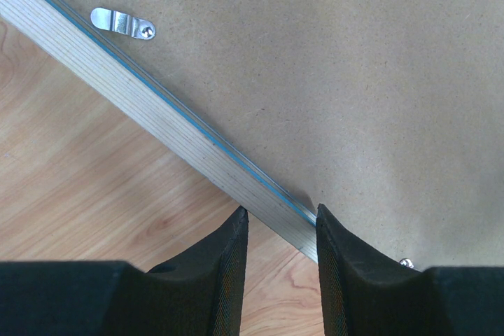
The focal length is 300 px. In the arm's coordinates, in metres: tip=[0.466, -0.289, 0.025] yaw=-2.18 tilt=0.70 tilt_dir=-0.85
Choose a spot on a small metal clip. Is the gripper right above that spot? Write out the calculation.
Small metal clip: pixel (109, 20)
Spot straight below the gripper: (283, 208)
Error right in the image ≈ -0.071 m
Error up in the image ≈ 0.081 m
Image right, in the arm's axes = (cos(yaw), sin(yaw)) = (cos(-2.18), sin(-2.18)) = (-0.572, -0.820)
Image up, in the arm's axes = (-sin(yaw), cos(yaw)) = (0.820, -0.572)
Move = error right * image right + error up * image up = -0.071 * (-0.572, -0.820) + 0.081 * (0.820, -0.572) = (0.107, 0.012) m
Target = tip + move = (0.466, -0.289) + (0.107, 0.012) = (0.573, -0.277) m
Length of the move = sqrt(0.107^2 + 0.012^2) = 0.108 m
Lined up (within 0.02 m)? 0.108 >= 0.02, so no
